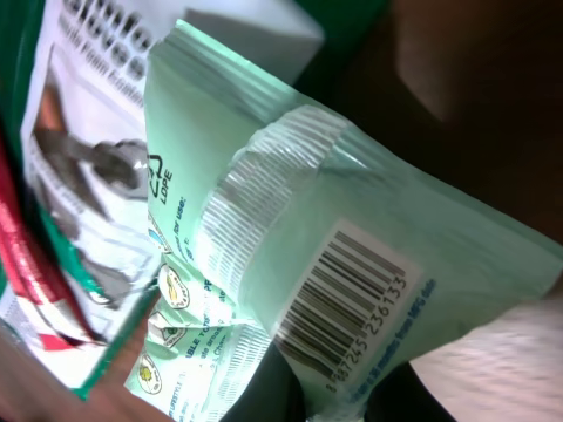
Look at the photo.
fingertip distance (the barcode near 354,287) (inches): 1.5
